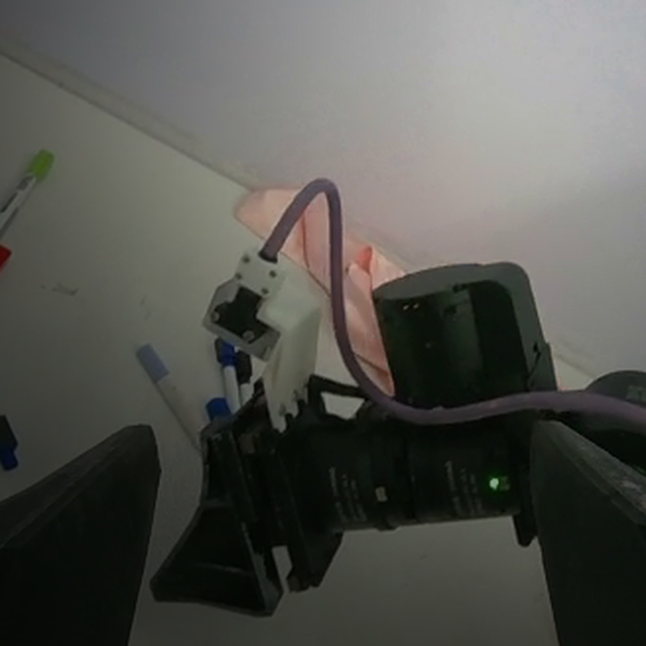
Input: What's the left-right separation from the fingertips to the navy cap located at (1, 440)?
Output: 0.206 metres left.
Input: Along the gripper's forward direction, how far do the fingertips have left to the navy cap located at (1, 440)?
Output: Roughly 0.165 metres.
